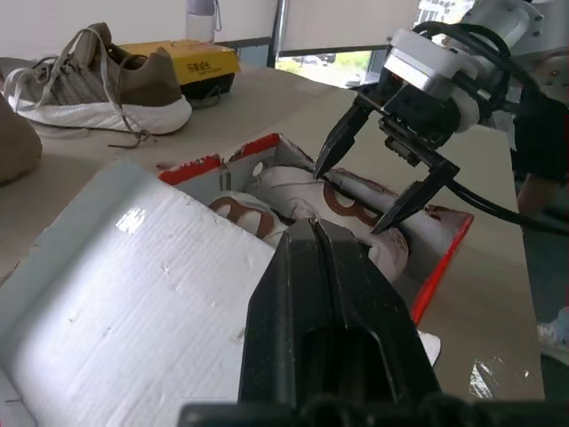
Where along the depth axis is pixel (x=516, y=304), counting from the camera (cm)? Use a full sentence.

Relative to the camera, pixel (x=516, y=304) sits at a depth of 30.3 centimetres.

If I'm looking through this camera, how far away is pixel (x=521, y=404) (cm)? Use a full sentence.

In this image, the depth of pixel (x=521, y=404) is roughly 5.0 centimetres.

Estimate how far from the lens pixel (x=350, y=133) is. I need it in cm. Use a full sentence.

The camera is separated from pixel (x=350, y=133) by 29.1 centimetres.

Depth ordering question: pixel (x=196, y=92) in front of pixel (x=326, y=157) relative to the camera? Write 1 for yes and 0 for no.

0

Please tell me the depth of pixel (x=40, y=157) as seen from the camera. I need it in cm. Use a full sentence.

Along the camera's viewing axis, pixel (x=40, y=157) is 35.7 centimetres out.

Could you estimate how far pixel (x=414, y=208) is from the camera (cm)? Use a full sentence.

The distance from the camera to pixel (x=414, y=208) is 25.7 centimetres.

